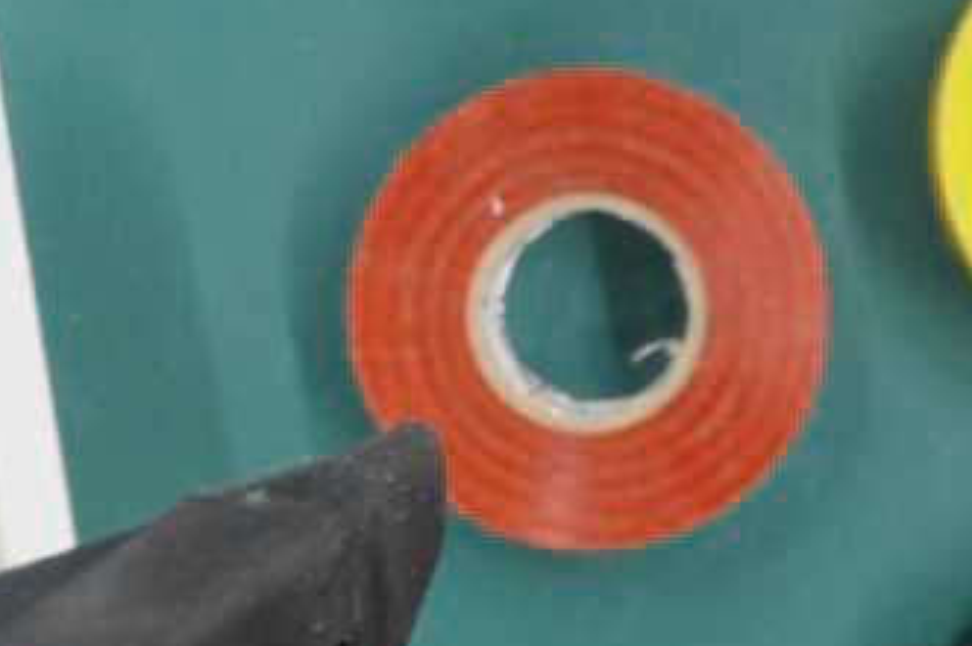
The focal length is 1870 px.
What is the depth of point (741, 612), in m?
0.310
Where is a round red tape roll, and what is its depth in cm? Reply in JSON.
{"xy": [568, 474], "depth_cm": 29.1}
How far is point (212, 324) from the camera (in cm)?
30.8
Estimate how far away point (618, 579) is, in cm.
31.0
